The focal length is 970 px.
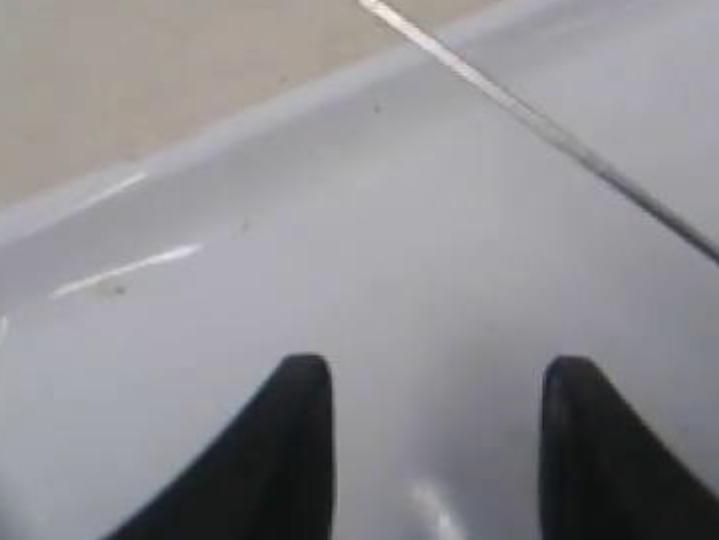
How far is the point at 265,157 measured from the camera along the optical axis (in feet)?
0.655

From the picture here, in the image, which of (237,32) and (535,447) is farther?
(237,32)

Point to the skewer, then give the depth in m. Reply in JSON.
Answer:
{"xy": [594, 157], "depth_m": 0.225}

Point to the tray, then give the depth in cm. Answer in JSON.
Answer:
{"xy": [199, 249], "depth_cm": 18.8}

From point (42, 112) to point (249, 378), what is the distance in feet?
0.225

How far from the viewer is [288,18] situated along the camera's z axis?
0.230 meters

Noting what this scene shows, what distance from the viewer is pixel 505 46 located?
0.235m

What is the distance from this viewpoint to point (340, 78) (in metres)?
0.213

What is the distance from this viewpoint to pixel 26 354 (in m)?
0.168

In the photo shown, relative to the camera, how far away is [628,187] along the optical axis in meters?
0.221

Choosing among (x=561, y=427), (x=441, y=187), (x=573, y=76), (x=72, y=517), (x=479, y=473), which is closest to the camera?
(x=561, y=427)

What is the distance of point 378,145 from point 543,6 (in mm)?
66

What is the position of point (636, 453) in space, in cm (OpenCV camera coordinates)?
(2.6, 1.7, 9.2)

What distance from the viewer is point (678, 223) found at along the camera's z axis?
0.713 feet

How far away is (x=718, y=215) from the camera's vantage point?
0.732 ft

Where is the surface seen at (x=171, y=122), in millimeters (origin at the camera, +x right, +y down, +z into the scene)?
(-39, -31, 204)

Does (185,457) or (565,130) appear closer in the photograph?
(185,457)

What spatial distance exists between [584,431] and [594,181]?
134mm

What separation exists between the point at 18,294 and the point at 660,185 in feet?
0.460
